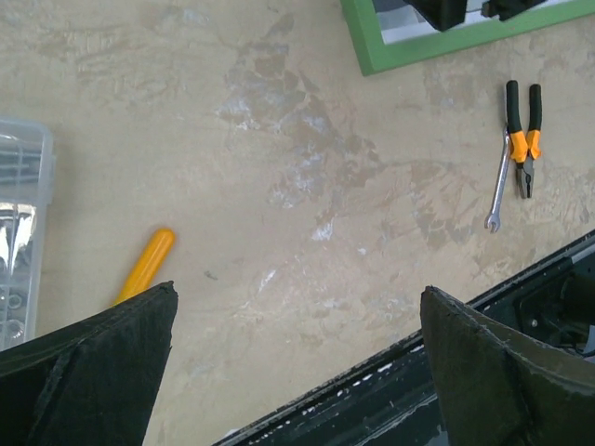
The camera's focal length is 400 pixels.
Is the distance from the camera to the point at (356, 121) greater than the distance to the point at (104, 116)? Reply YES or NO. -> YES.
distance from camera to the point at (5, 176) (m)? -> 0.276 m.
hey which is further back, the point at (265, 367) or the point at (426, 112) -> The point at (426, 112).
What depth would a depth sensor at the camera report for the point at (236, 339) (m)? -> 0.349 m.
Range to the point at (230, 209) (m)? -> 0.343 m.
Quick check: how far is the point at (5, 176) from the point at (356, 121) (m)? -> 0.285 m.
